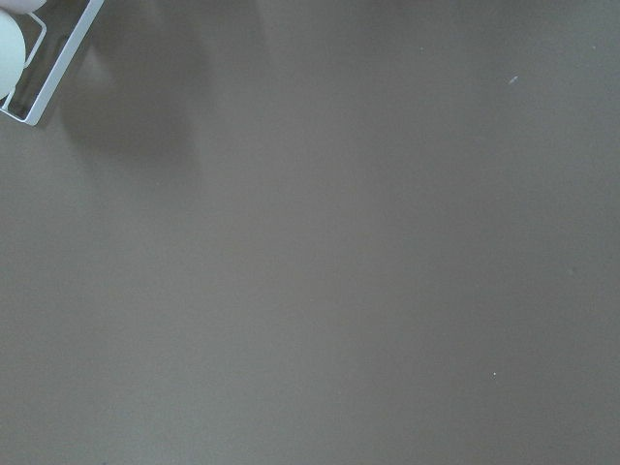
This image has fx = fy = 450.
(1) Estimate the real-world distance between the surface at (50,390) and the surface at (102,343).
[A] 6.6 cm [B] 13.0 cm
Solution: [A]
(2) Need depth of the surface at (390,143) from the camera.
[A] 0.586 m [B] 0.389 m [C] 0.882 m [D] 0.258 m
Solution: [B]
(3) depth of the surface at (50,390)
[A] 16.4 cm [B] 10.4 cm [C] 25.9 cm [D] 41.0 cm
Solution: [D]
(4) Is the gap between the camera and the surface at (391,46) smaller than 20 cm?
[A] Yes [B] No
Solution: [B]
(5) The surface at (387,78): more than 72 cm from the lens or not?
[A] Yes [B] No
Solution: [B]
